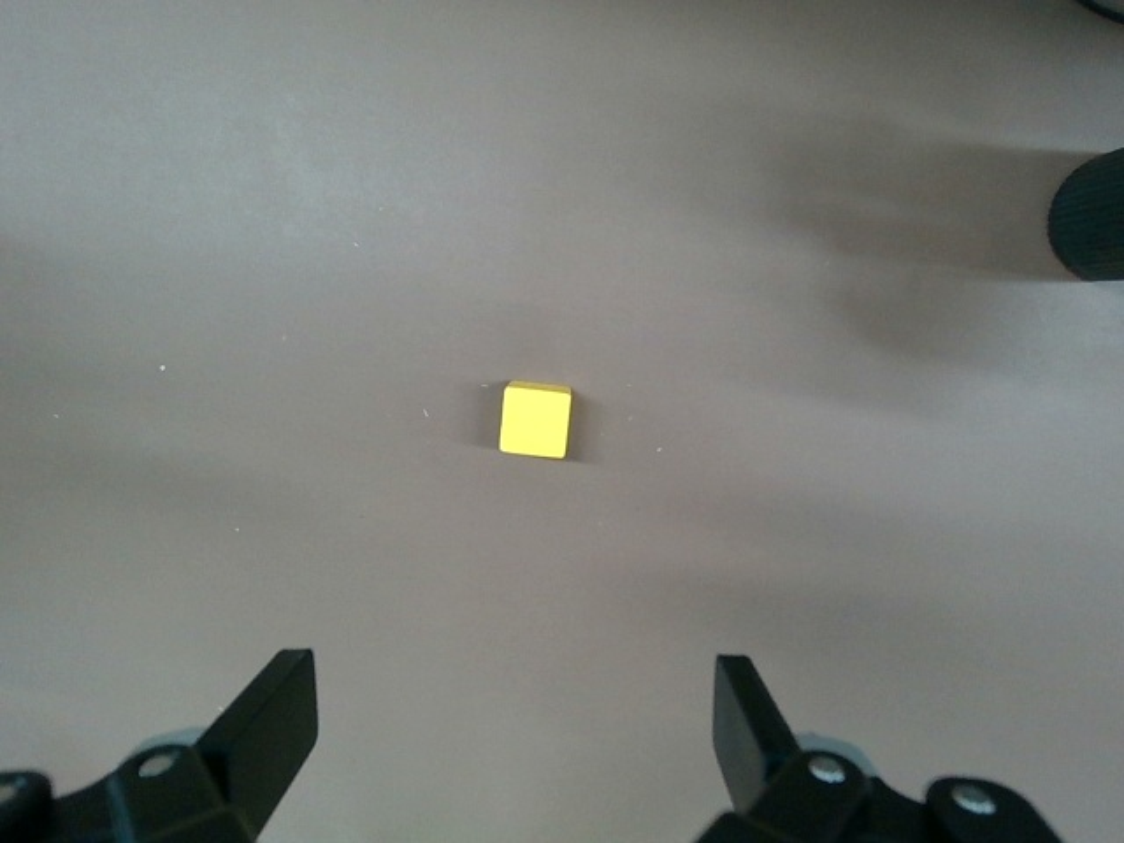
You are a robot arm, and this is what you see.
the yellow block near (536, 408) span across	0.048 m
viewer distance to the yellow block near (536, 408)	0.508 m
